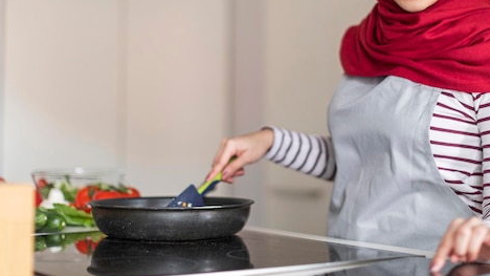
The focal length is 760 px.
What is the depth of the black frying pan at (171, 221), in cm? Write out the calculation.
Opposite edges: (91, 215), (250, 215)
True size ≈ 20.8 cm
Size in pixels = 250 - 91 = 159 px
Distance = focal length × true size / size in pixels = 760 × 20.8 / 159 = 99.4 cm
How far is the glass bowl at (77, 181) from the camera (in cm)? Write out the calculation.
Opposite edges: (35, 189), (123, 182)
True size ≈ 18.0 cm
Size in pixels = √((123 - 35)² + (189 - 182)²) = 88 px
Distance = focal length × true size / size in pixels = 760 × 18.0 / 88 = 155.5 cm
